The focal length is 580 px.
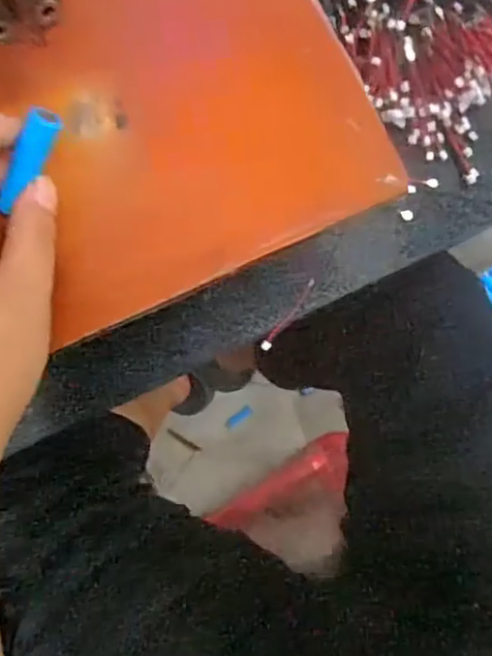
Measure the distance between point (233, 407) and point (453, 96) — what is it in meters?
0.76

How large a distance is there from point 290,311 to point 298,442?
0.73m

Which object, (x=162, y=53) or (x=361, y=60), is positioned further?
(x=361, y=60)

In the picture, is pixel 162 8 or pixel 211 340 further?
pixel 211 340

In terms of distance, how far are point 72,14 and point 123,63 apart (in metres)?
0.03

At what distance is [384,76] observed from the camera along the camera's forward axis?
382mm

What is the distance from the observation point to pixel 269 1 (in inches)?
11.46

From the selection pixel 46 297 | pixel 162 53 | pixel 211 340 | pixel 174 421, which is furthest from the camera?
pixel 174 421

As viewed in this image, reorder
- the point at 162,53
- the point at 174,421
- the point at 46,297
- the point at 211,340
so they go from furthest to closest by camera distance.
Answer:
the point at 174,421 > the point at 211,340 > the point at 162,53 > the point at 46,297

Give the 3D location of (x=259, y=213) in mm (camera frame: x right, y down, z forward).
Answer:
(6, -56, 288)

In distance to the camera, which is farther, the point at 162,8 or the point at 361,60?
the point at 361,60

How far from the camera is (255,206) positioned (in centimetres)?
28.9

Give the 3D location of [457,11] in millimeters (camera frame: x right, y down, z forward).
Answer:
(139, -208, 390)

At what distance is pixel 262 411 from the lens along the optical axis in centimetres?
106.7

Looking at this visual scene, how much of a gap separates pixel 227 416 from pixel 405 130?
0.75m

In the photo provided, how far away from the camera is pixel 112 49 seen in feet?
0.94

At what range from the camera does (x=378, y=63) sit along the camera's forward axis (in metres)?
0.38

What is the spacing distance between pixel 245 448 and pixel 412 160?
774 millimetres

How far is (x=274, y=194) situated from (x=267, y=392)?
31.09 inches

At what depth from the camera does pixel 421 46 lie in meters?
0.38

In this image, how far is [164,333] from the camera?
0.37 metres

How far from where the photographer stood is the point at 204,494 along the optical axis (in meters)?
1.07

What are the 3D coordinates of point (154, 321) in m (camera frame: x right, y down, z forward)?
(-0.058, -0.004, 0.367)
